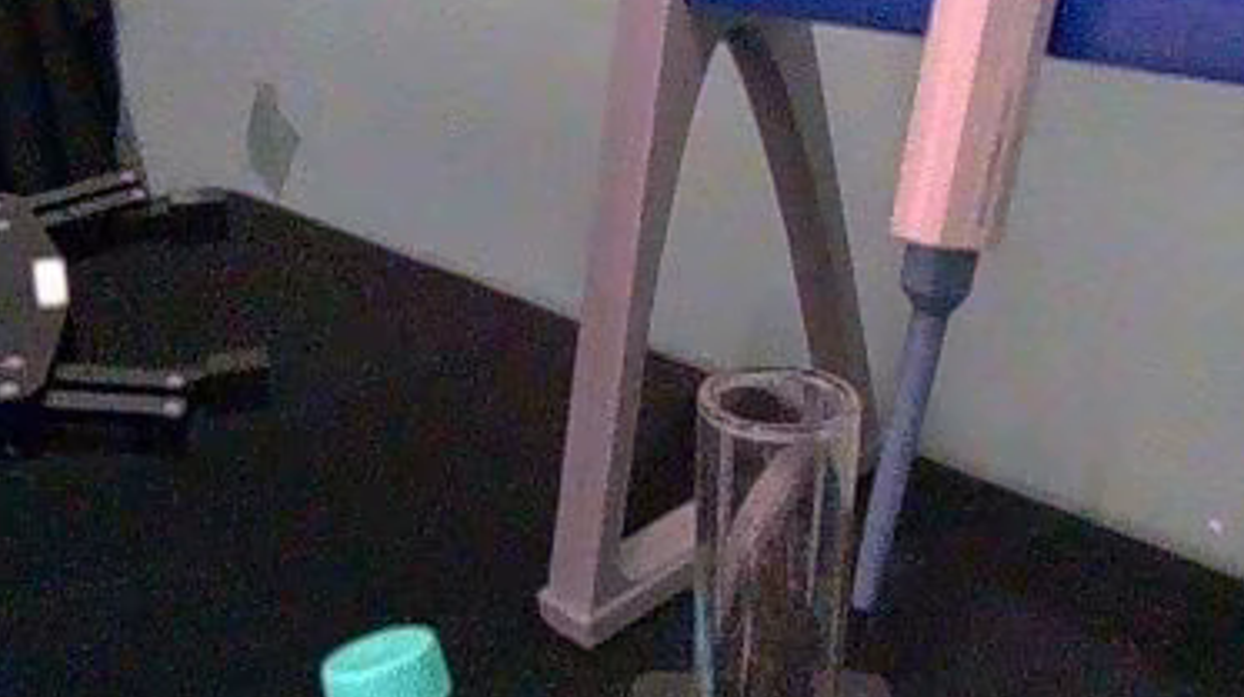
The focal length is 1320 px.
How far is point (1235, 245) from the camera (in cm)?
42.4
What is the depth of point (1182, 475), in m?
0.463
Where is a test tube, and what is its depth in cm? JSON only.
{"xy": [768, 448], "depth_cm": 12.7}
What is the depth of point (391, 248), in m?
0.783
